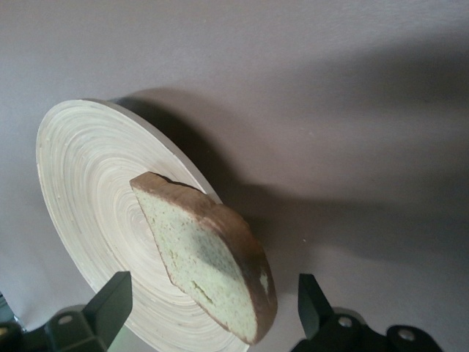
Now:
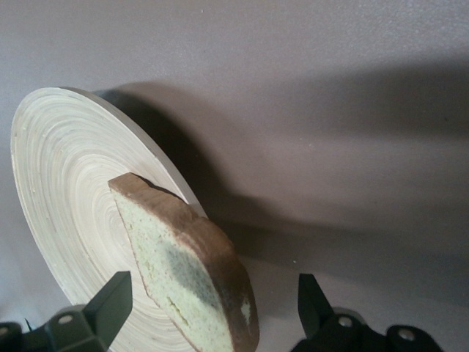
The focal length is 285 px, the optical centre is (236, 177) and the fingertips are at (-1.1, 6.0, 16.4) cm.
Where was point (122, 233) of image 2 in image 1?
[144, 229]
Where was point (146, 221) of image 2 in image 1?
[169, 213]
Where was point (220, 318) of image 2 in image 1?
[242, 289]
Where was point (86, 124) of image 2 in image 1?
[105, 130]
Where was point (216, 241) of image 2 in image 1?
[234, 223]
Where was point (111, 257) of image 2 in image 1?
[134, 253]
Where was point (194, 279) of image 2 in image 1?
[216, 258]
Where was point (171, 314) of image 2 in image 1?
[195, 296]
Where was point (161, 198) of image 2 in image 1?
[181, 191]
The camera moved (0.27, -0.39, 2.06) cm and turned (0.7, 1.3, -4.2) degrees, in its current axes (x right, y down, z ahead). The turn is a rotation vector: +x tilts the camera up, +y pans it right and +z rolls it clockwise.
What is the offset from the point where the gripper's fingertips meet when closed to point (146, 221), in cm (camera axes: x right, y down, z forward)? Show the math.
Match in image 1: (169, 213)
Lens distortion: small
Without the rotation = (169, 213) rotated by (-0.7, -1.3, 4.2) degrees = (159, 211)
Shift in x = 159 - 146 = 13 px
Pixels from centre = 159 - 236 = -77 px
Depth = (focal length * move right - pixels from centre * move ahead) / shift = (285 * 0.27 - (-77) * 2.06) / 13 = (76.95 - (-158.62)) / 13 = 235.57 / 13 = 18.1 cm
Right of the camera = (x - centre x) * depth / focal length = (146 - 236) * 18.1 / 285 = -5.7 cm
Down from the camera = (y - centre y) * depth / focal length = (221 - 177) * 18.1 / 285 = 2.8 cm
From the fingertips = (right, down, depth) - fingertips = (-5.7, 2.8, 18.1) - (-1.1, 6.0, 16.4) = (-4.6, -3.2, 1.7) cm
Is that point where the fingertips would close? no
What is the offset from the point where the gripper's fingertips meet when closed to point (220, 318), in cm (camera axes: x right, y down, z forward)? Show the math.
Match in image 1: (242, 289)
Lens distortion: small
Without the rotation = (242, 289) rotated by (-0.7, -1.3, 4.2) degrees = (227, 293)
Shift in y = 293 - 318 = -25 px
Pixels from centre = 293 - 177 = 116 px
Depth = (focal length * move down - pixels from centre * move ahead) / shift = (285 * (-0.39) - 116 * 2.06) / (-25) = (-111.15 - 238.96) / (-25) = -350.11 / (-25) = 14.0 cm
Right of the camera = (x - centre x) * depth / focal length = (220 - 236) * 14.0 / 285 = -0.8 cm
Down from the camera = (y - centre y) * depth / focal length = (318 - 177) * 14.0 / 285 = 6.9 cm
From the fingertips = (right, down, depth) - fingertips = (-0.8, 6.9, 14.0) - (-1.1, 6.0, 16.4) = (0.3, 0.9, -2.4) cm
Is that point where the fingertips would close? yes
